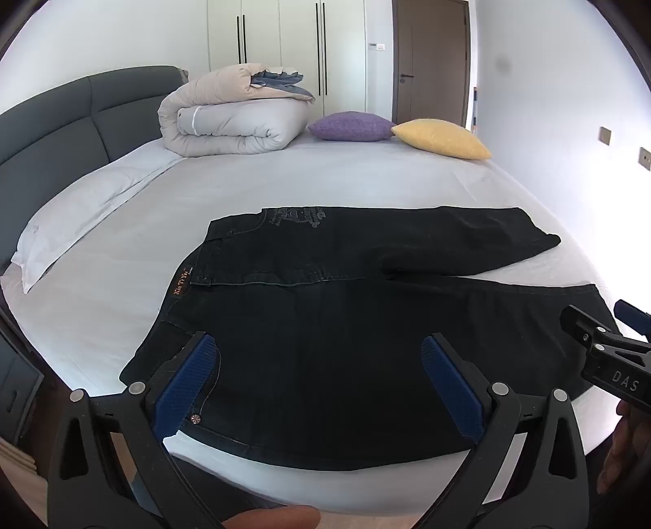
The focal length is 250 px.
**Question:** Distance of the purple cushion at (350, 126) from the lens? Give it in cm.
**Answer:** approx. 111 centimeters

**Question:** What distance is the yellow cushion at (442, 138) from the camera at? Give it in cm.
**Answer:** approx. 95 centimeters

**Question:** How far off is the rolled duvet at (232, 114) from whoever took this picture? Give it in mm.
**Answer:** approx. 934 millimeters

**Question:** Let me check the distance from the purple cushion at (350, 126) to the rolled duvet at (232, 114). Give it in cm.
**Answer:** approx. 56 centimeters

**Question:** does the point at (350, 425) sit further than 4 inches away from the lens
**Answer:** yes

